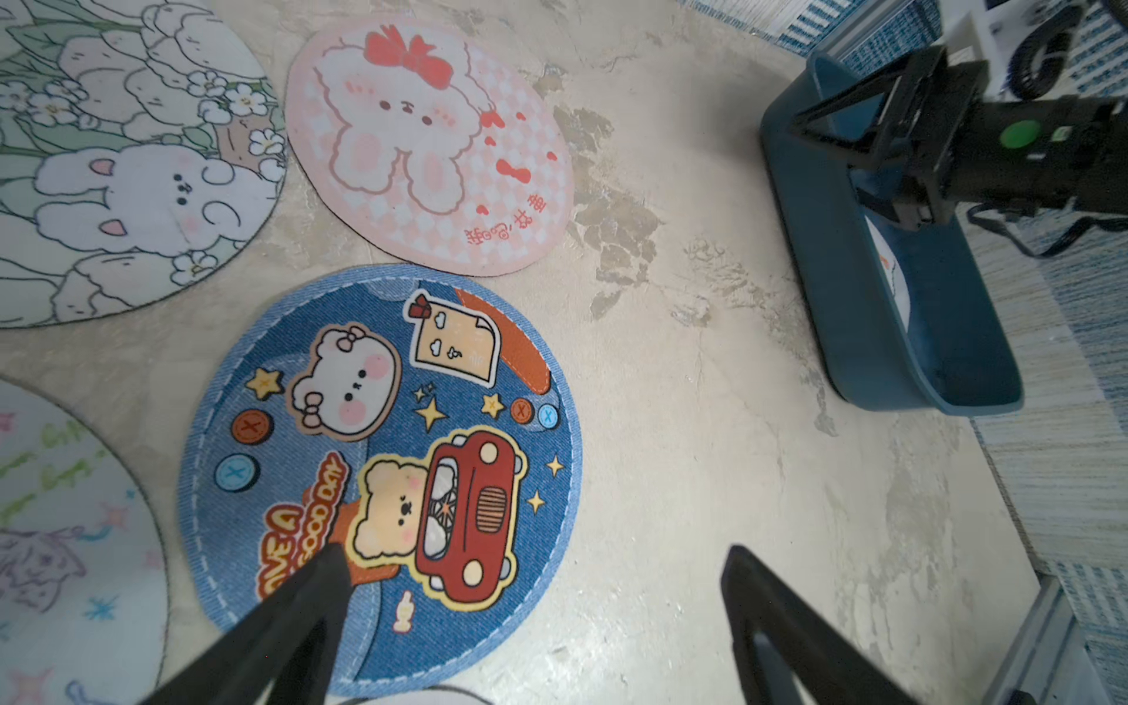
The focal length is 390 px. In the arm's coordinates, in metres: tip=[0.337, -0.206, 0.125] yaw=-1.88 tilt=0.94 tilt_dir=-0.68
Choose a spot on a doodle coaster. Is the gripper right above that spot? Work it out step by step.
Doodle coaster: pixel (362, 439)
Going straight down, the gripper lands at: (445, 541)
Gap right in the picture ~ -0.042 m
Gap up in the picture ~ 0.041 m
Picture right, in the arm's axes = (cos(yaw), sin(yaw)) = (cos(-1.88), sin(-1.88)) = (-0.304, -0.953)
Picture up, in the arm's axes = (-sin(yaw), cos(yaw)) = (0.953, -0.304)
Move = gap right * picture right + gap up * picture up = -0.042 * (-0.304, -0.953) + 0.041 * (0.953, -0.304) = (0.052, 0.028) m
New position = tip + move = (0.337, -0.206) + (0.052, 0.028) = (0.389, -0.178) m
Distance to move = sqrt(0.052**2 + 0.028**2) = 0.059 m
Lined up (within 0.02 m)? 0.059 >= 0.02, so no
